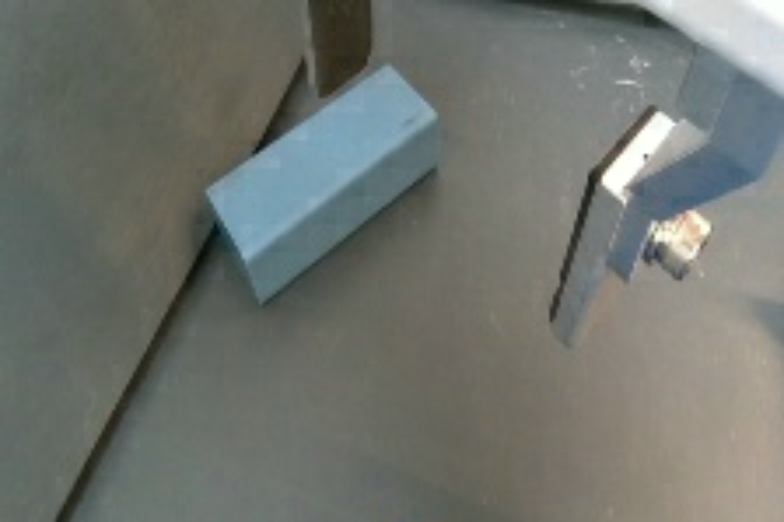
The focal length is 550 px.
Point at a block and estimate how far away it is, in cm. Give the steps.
Position in the image: (316, 183)
Opposite edges: (232, 248), (422, 99)
Span in pixels = sqrt((422 - 232)^2 + (248 - 99)^2) = 241 px
True span ≈ 10.0 cm
Depth = focal length * true span / span in pixels = 550 * 10.0 / 241 = 22.8 cm
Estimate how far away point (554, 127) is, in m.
0.281
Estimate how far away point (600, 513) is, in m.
0.190
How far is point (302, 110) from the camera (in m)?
0.299
